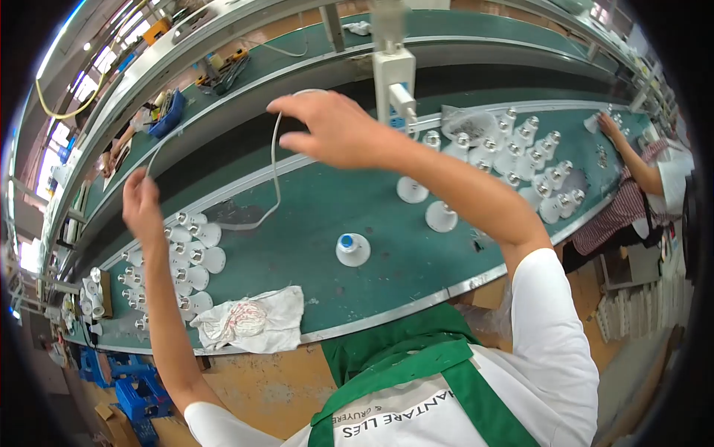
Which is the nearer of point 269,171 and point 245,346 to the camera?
point 245,346

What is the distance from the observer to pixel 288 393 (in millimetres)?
1034

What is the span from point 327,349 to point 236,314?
0.26m

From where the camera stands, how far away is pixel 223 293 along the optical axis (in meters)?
0.47

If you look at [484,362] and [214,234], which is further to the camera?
[214,234]

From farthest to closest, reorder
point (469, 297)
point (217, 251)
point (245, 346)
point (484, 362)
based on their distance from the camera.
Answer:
point (469, 297) > point (217, 251) > point (245, 346) > point (484, 362)

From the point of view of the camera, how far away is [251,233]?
1.647ft

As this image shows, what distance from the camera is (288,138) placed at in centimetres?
22.0

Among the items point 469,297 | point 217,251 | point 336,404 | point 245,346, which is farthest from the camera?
point 469,297

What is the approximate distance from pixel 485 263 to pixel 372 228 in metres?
0.25

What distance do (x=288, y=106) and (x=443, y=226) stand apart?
0.36m

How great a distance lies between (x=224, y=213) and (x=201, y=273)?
0.546ft

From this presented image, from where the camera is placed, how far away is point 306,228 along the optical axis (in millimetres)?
488

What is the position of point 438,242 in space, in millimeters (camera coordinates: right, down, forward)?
(172, 31, 433)

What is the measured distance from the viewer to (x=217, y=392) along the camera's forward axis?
108.6cm

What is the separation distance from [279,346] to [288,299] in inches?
4.03

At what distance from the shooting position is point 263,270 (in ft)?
1.56

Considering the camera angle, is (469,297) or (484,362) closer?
(484,362)

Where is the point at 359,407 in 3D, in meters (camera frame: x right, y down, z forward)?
(0.009, 0.213, 0.209)

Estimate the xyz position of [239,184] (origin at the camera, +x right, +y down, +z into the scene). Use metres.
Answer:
(-0.295, -0.112, 0.540)

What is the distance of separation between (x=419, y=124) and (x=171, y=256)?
2.385 ft

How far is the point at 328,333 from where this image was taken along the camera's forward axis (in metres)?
0.41

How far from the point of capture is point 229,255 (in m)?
0.49
